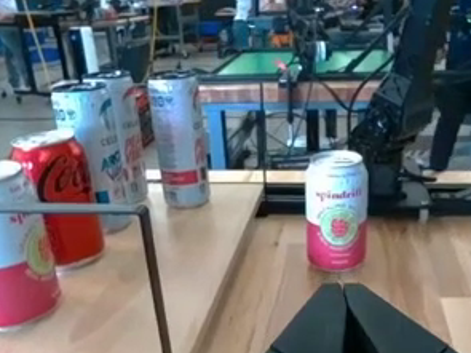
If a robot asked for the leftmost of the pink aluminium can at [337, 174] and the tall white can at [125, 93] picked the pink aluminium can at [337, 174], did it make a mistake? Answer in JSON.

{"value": "yes"}

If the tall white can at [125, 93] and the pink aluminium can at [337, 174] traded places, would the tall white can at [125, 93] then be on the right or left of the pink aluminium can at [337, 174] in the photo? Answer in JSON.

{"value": "right"}

